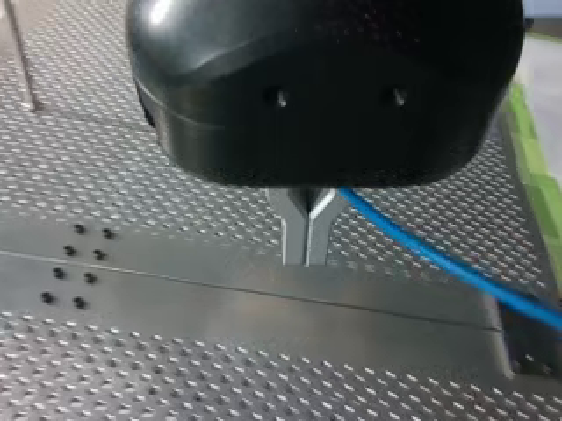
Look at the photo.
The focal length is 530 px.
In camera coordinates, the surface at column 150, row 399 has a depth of 45 cm.
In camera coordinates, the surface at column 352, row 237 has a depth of 61 cm.
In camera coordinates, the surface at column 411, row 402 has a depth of 48 cm.
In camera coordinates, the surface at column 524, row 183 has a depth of 73 cm.
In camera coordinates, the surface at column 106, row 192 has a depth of 61 cm.
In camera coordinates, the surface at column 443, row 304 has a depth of 56 cm.
